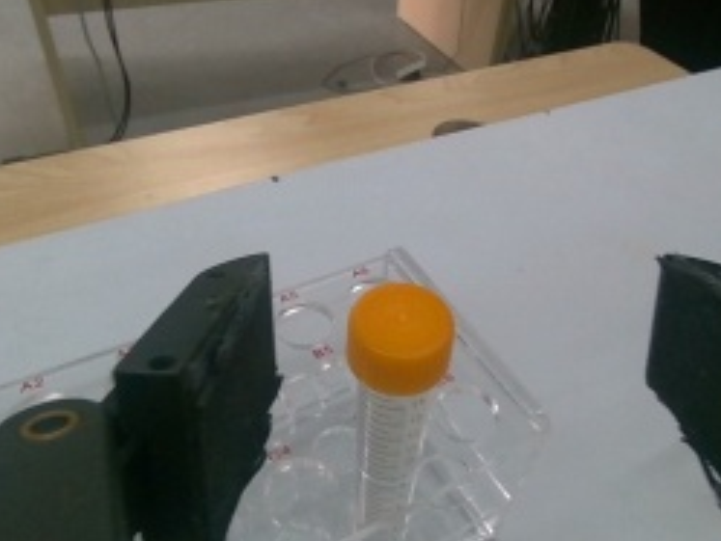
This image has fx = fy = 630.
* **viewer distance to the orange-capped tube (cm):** 11.7
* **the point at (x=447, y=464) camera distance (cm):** 15.6
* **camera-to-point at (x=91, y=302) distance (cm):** 28.2
